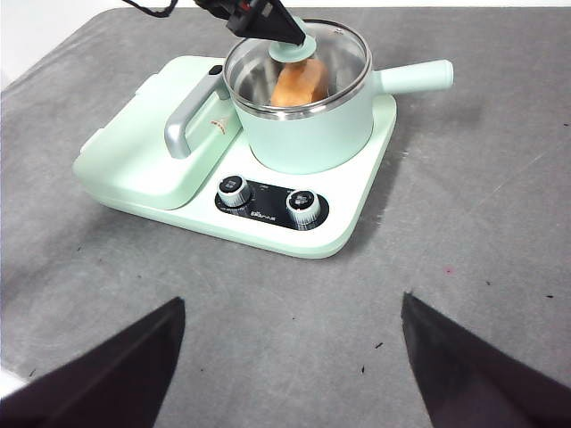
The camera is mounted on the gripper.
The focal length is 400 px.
**How far are the fingers' ends from the orange-brown potato at (299, 85)?**
0.339 metres

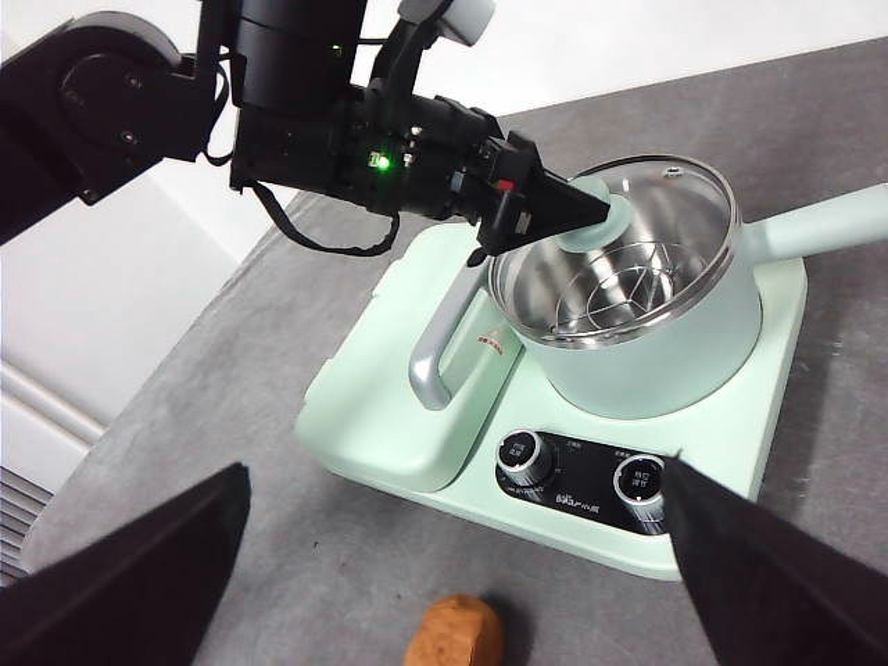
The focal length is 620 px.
**How far are the fingers' ends from the lid at (668, 210)?**
0.326 metres

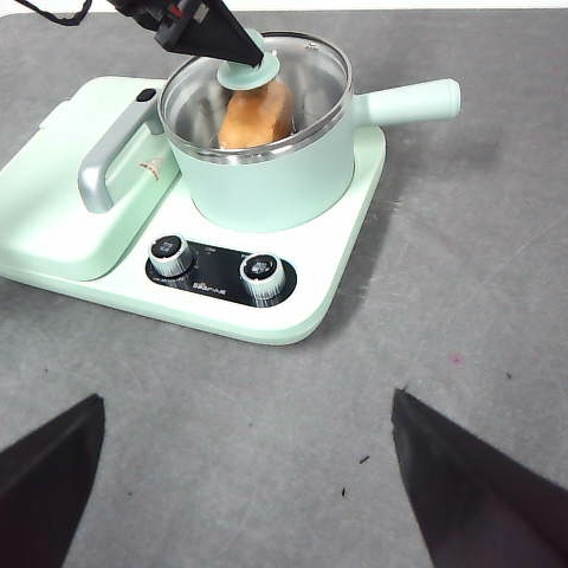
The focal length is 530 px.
**How far are the fingers' ends from the orange-brown potato at (256, 113)?**
0.339 metres

